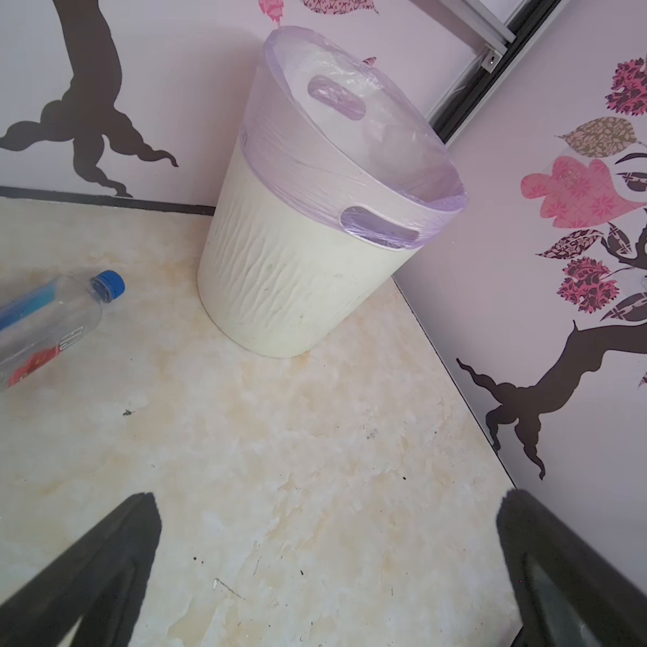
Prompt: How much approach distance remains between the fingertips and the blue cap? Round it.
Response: The blue cap: 32cm.

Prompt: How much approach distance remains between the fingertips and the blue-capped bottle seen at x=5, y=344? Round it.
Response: The blue-capped bottle: 24cm.

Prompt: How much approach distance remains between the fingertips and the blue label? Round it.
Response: The blue label: 26cm.

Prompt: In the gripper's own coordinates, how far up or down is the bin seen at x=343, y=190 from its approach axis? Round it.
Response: The up/down move of the end effector in its own frame that lines it up with the bin seen at x=343, y=190 is 3cm up.

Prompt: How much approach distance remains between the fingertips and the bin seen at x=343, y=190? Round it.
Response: The bin: 26cm.

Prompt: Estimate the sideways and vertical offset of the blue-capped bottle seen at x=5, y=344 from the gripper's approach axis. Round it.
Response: The gripper should go 32cm to the left and 10cm down.

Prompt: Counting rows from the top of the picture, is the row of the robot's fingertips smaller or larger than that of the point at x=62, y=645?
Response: The row number is smaller for the robot's fingertips.

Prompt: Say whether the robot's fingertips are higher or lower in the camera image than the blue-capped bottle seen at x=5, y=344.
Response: The robot's fingertips are lower in the camera image.

